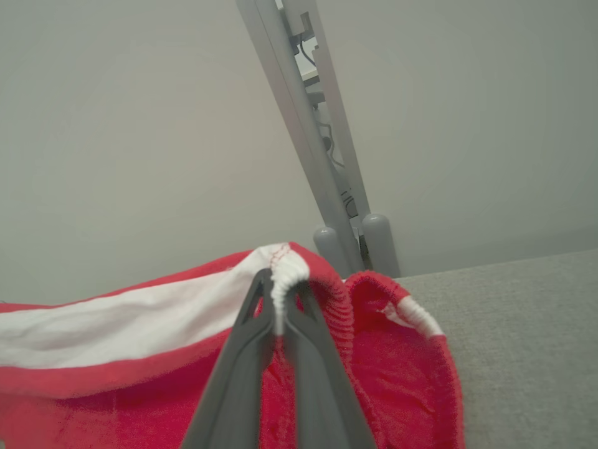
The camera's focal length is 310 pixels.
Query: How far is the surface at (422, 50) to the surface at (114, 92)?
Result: About 35.6 centimetres.
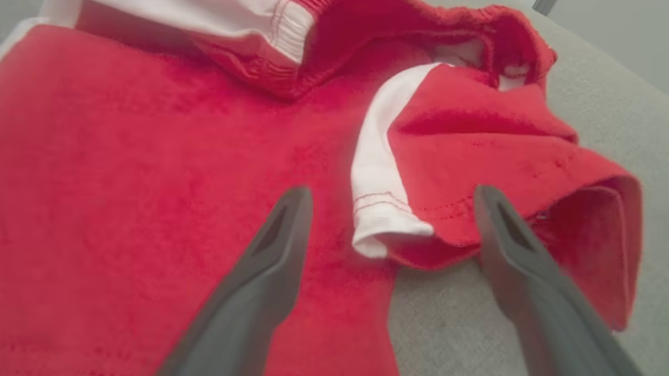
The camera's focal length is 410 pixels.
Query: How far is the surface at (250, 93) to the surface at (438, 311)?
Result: About 11.4 centimetres.
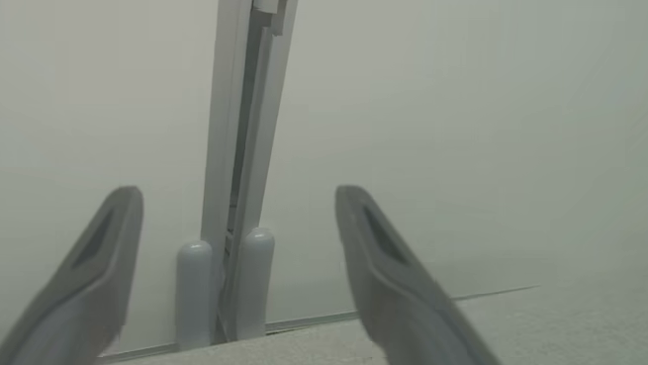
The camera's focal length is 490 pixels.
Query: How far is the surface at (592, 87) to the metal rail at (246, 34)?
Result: About 43.6 centimetres.
